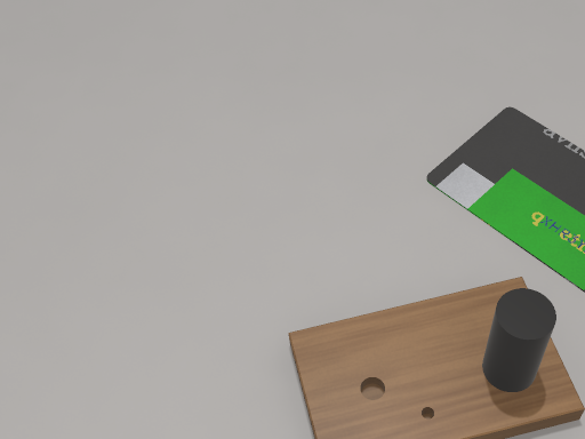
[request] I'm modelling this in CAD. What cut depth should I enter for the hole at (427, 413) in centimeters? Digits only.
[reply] 0.5
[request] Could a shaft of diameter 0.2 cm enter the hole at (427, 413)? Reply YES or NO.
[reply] YES
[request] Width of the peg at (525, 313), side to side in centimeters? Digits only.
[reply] 1.7
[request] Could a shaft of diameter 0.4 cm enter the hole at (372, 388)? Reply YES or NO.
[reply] YES
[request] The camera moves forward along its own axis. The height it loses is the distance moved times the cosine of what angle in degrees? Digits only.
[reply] 36
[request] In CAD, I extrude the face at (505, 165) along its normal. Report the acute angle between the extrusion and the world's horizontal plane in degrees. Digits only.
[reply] 90
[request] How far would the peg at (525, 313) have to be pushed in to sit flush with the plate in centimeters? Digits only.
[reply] 3.5
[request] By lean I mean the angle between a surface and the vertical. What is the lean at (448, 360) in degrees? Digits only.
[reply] 90
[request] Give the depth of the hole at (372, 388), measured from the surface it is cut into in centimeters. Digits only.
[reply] 0.5
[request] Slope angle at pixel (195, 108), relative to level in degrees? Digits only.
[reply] 0
